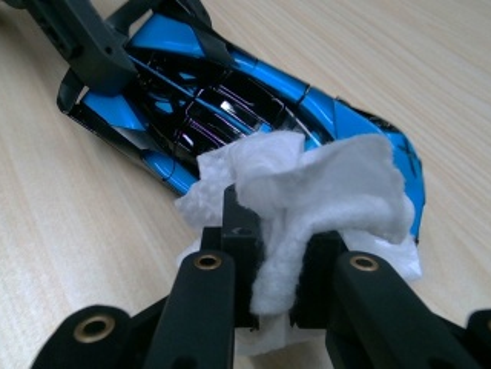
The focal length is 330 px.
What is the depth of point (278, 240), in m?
0.081
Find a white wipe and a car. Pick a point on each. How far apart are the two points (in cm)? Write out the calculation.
White wipe: pixel (327, 188), depth ≈ 8.1 cm
Car: pixel (169, 91), depth ≈ 13.5 cm
Offset across the image ≈ 6.2 cm
Depth offset = 13.5 − 8.1 = 5.4 cm
Total distance = √(offset across the image² + depth offset²) = √(6.2² + 5.4²) = 8.2 cm
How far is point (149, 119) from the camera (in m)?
0.136
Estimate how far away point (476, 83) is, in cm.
22.7
